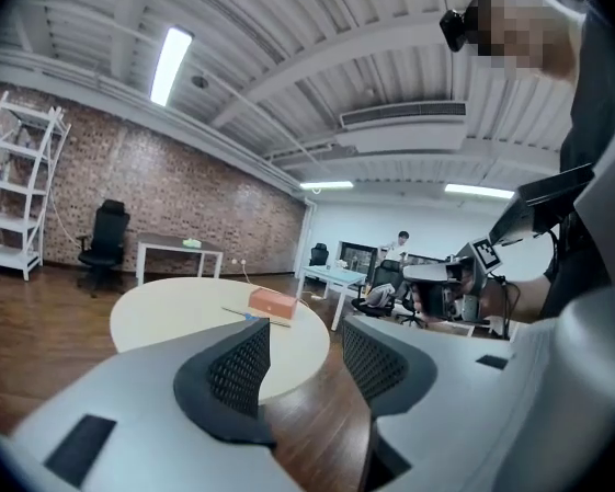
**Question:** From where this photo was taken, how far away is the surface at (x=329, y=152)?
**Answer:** Approx. 2852 mm

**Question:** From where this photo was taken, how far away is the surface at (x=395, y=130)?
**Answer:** Approx. 1623 mm

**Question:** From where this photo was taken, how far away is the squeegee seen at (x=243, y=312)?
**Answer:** Approx. 793 mm

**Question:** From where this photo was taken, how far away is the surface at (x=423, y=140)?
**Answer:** Approx. 1621 mm

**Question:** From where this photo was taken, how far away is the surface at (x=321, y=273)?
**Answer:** Approx. 2511 mm

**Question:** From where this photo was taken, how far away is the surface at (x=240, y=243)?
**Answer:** Approx. 3696 mm

